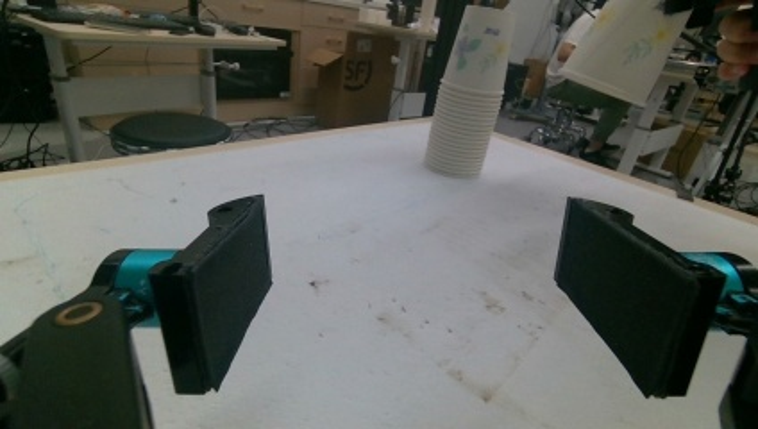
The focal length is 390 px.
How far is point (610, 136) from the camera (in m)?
3.00
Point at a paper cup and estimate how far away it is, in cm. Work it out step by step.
Position in the image: (617, 59)
Edges: (592, 25), (663, 62)
Span in pixels = √((663 − 592)² + (62 − 25)²) = 80 px
True span ≈ 5.7 cm
Depth = focal length × true span ÷ span in pixels = 390 × 5.7 ÷ 80 = 27.8 cm
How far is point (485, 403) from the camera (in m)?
0.18
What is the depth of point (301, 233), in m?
0.29
